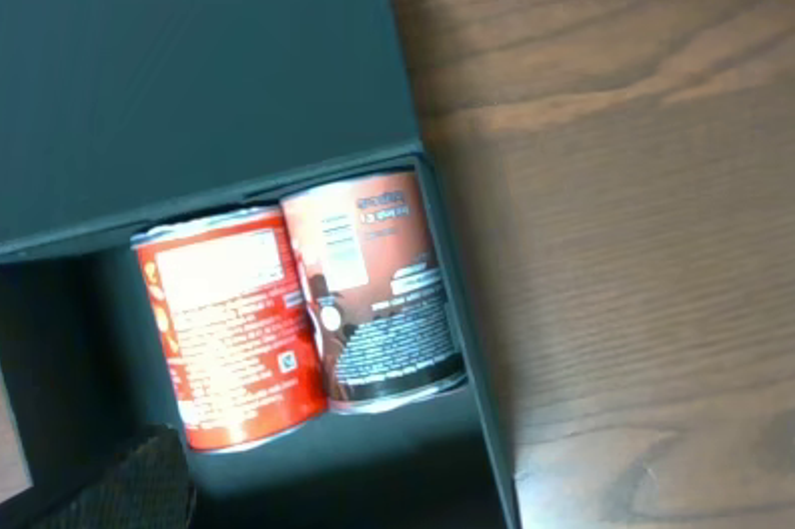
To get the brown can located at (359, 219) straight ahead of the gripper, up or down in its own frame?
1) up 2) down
2
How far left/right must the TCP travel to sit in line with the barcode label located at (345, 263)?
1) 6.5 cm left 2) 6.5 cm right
1
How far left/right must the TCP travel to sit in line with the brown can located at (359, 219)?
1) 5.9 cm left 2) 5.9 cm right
1
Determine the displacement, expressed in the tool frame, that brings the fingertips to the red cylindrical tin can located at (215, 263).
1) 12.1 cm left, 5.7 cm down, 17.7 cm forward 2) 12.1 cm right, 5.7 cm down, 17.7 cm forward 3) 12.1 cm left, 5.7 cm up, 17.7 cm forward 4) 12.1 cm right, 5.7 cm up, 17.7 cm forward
1
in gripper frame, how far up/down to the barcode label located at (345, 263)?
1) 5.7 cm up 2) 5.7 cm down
2
